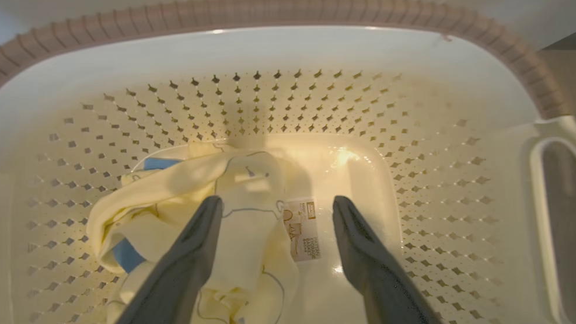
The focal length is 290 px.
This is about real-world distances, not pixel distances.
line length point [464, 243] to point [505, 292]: 0.032 m
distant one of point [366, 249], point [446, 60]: point [446, 60]
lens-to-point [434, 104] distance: 0.170 m
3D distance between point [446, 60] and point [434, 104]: 0.028 m
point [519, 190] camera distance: 0.141 m
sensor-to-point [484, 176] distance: 0.157 m
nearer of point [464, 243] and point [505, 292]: point [505, 292]
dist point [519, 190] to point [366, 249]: 0.111 m
